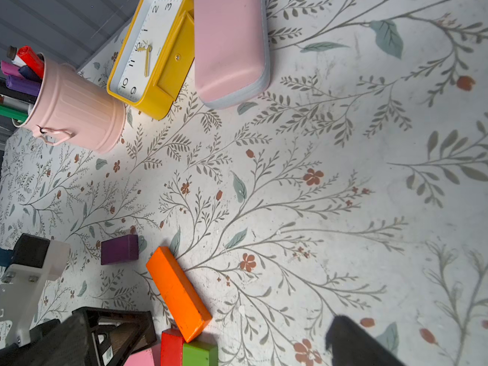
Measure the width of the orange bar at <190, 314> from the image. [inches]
1.3 inches
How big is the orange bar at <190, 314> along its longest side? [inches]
3.6 inches
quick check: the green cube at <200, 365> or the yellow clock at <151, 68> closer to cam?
the green cube
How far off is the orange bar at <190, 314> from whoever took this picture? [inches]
9.3 inches
